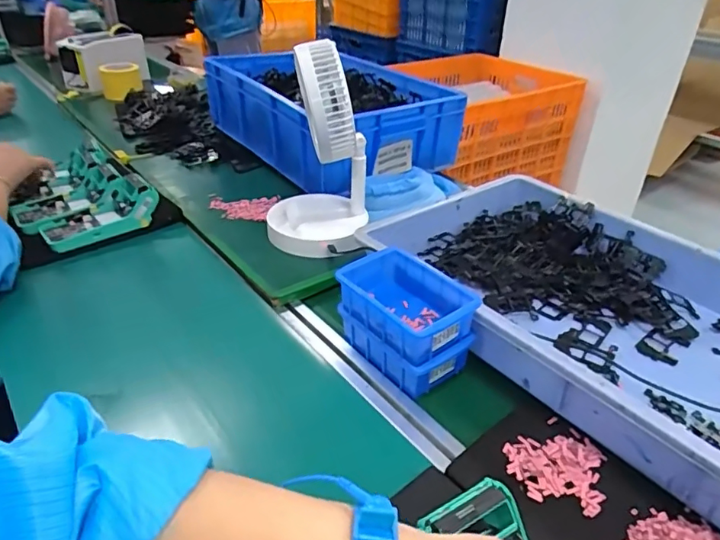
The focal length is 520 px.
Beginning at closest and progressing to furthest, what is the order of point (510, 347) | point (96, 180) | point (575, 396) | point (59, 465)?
point (59, 465)
point (575, 396)
point (510, 347)
point (96, 180)

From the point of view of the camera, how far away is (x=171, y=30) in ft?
7.50

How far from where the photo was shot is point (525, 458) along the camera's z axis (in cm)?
49.2

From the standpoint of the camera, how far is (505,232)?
31.60 inches

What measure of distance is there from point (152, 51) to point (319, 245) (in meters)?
1.94

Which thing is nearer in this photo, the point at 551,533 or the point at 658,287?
the point at 551,533

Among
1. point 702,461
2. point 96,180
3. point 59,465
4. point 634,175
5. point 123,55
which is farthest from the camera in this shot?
point 634,175

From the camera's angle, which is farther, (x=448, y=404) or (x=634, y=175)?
(x=634, y=175)

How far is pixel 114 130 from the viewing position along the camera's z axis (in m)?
1.21

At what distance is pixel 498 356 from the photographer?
57.8 cm

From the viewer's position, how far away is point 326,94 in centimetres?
64.0

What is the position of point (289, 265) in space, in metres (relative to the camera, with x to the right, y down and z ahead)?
(-0.108, -0.008, 0.795)

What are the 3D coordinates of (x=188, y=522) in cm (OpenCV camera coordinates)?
(-9.3, 13.6, 28.2)

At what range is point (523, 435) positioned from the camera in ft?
1.69

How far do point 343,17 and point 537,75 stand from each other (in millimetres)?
844

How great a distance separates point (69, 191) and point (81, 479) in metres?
0.76

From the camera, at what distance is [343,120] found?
0.66 meters

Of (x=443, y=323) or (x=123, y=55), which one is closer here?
(x=443, y=323)

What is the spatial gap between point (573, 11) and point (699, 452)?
5.030ft

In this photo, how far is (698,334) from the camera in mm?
644

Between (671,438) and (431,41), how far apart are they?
5.408 feet

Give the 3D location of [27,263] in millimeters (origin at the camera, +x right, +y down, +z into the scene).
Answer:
(-499, -10, 781)

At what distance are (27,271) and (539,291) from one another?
72.2 centimetres
